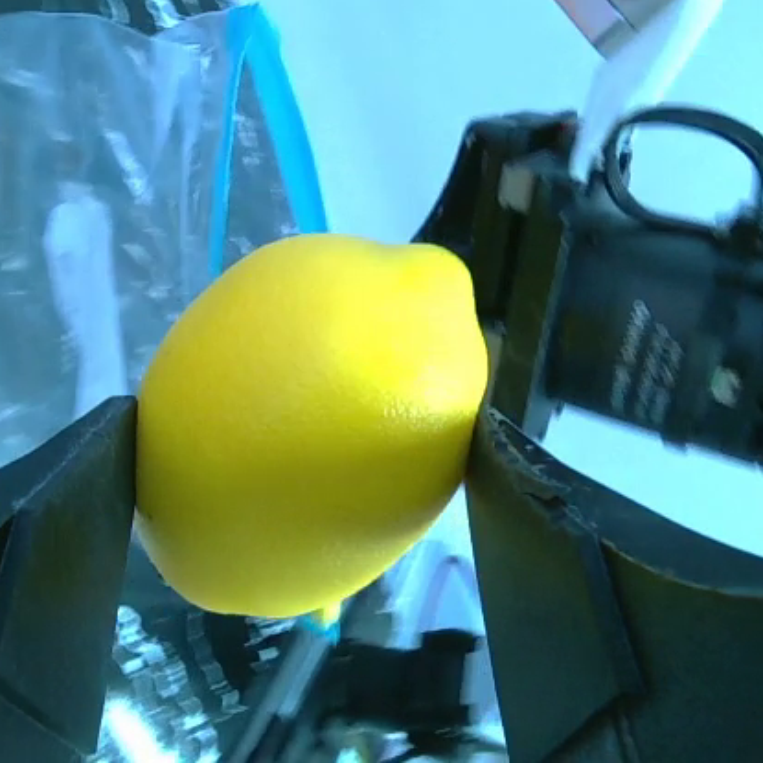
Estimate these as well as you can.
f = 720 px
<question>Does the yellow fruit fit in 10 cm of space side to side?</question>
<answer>Yep</answer>
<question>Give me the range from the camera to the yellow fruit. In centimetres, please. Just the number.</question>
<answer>12.1</answer>
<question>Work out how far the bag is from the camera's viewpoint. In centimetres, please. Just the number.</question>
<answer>45.7</answer>
